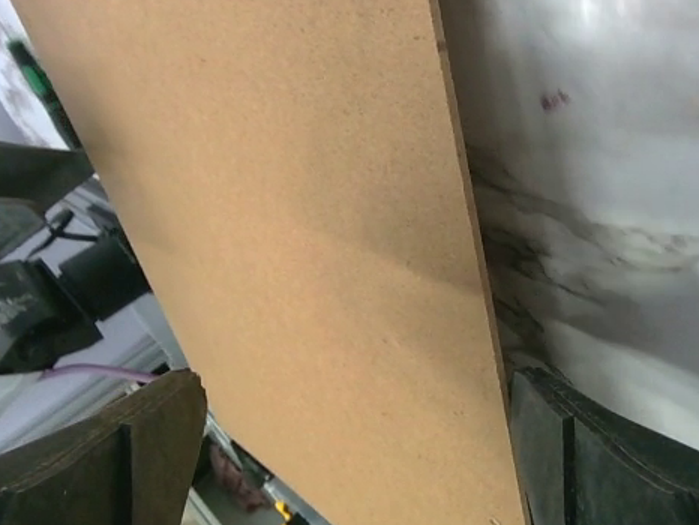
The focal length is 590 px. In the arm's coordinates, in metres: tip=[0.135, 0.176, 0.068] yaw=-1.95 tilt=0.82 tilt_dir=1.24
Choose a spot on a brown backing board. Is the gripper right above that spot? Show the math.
Brown backing board: at (251, 81)
Going straight down, the gripper lands at: (429, 318)
Gap right in the picture ≈ -0.077 m
Gap up in the picture ≈ 0.035 m
Picture right, in the arm's axes = (cos(yaw), sin(yaw)) = (cos(-1.95), sin(-1.95)) = (-0.370, -0.929)
Picture up, in the arm's axes = (-sin(yaw), cos(yaw)) = (0.929, -0.370)
Move = gap right × picture right + gap up × picture up = -0.077 × (-0.370, -0.929) + 0.035 × (0.929, -0.370) = (0.061, 0.059) m
New position = tip + move = (0.135, 0.176) + (0.061, 0.059) = (0.196, 0.235) m
Distance to move = √(0.061² + 0.059²) = 0.085 m
Lined up (within 0.02 m)? 0.085 ≥ 0.02, so no
